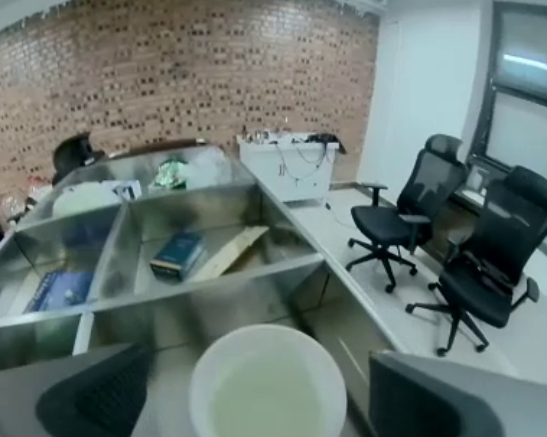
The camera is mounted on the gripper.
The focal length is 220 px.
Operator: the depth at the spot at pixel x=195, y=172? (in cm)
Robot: 48.0
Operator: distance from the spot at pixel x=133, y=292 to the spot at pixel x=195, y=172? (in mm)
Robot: 317
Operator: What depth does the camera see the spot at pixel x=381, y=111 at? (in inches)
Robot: 103.5
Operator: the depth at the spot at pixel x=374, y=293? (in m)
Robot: 1.551
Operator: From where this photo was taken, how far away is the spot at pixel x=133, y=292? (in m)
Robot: 0.236
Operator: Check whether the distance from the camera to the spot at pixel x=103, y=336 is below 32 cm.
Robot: Yes.
